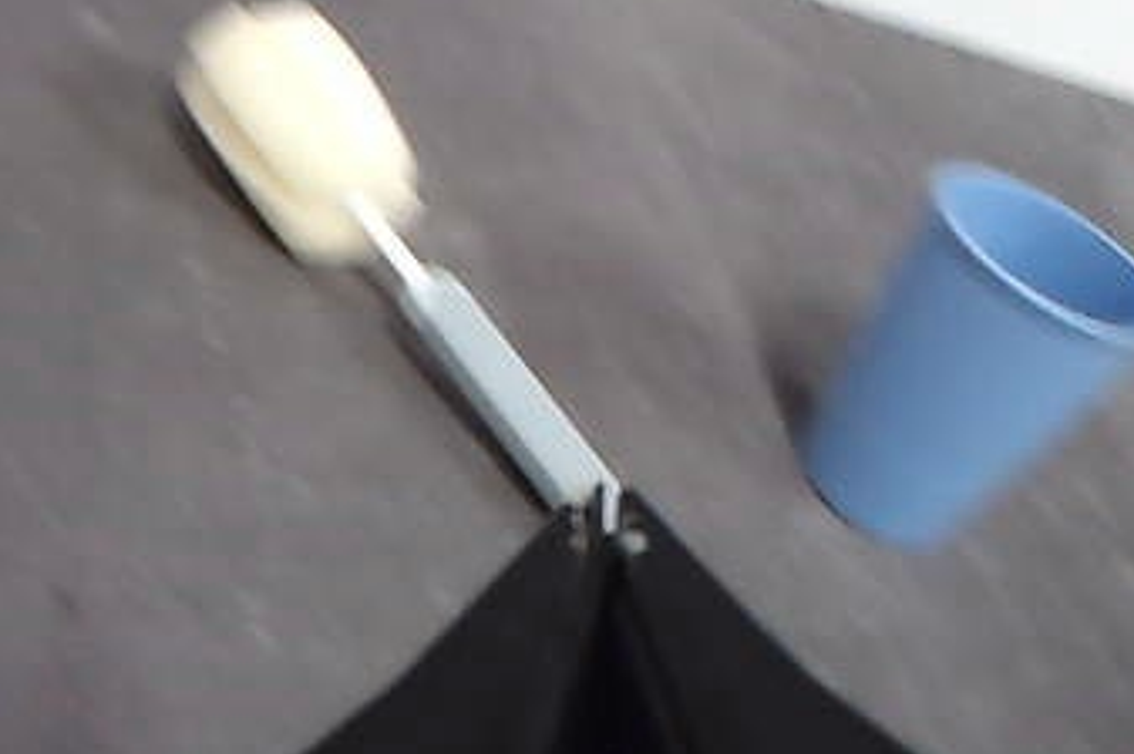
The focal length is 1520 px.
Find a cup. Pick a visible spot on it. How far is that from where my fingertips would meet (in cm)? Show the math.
Where the fingertips would meet: at (603, 542), depth ≈ 13.3 cm
Cup: at (1017, 314), depth ≈ 44.6 cm
Forward = object depth - fingertip depth = 44.6 - 13.3 = 31.3 cm
Right of the fingertips ≈ 12.1 cm
Down from the fingertips ≈ -0.3 cm
Distance = sqrt(forward^2 + right^2 + down^2) = sqrt(31.3^2 + 12.1^2 + (-0.3)^2) = 33.6 cm
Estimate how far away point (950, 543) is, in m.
0.514
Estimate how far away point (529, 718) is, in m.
0.091
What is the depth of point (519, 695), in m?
0.094
